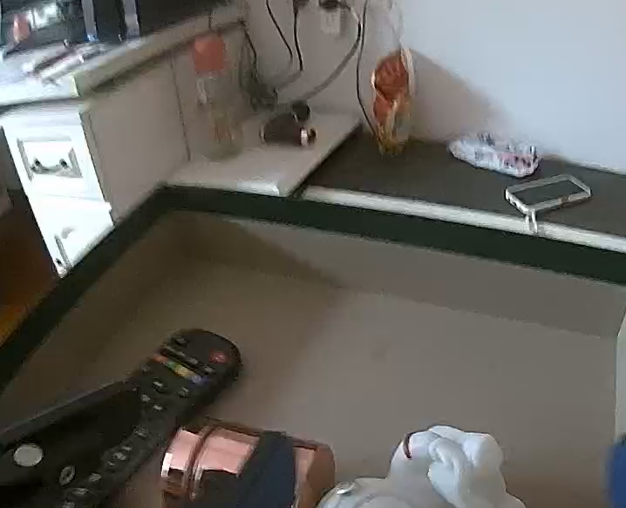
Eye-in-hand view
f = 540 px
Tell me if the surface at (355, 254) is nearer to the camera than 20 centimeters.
No.
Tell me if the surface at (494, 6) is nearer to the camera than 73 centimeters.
No.
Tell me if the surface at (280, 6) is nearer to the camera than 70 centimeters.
No.
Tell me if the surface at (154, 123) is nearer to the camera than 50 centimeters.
No.
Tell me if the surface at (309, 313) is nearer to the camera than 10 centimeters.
No.
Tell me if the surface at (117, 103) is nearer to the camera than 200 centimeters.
Yes.
